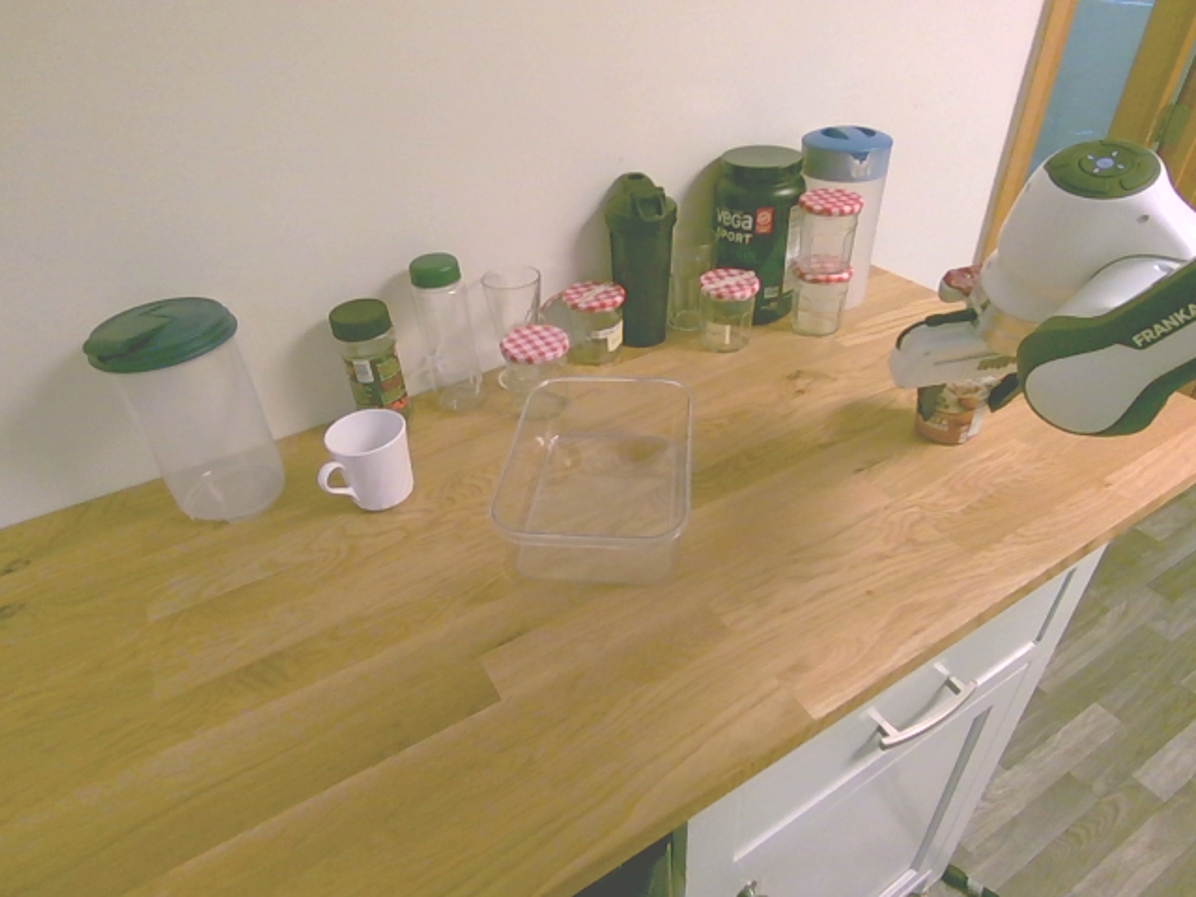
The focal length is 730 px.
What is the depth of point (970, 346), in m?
0.678
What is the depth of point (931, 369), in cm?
70.6
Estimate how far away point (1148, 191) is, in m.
0.499
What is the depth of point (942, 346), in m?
0.674
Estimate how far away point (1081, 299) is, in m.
0.525
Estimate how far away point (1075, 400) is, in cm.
50.8
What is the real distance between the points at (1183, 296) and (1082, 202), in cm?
12.1
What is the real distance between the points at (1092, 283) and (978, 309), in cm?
11.3
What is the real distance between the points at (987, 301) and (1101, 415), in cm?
16.4
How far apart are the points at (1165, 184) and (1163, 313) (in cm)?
13.1
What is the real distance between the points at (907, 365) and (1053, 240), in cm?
17.9
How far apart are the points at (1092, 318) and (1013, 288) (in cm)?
11.7
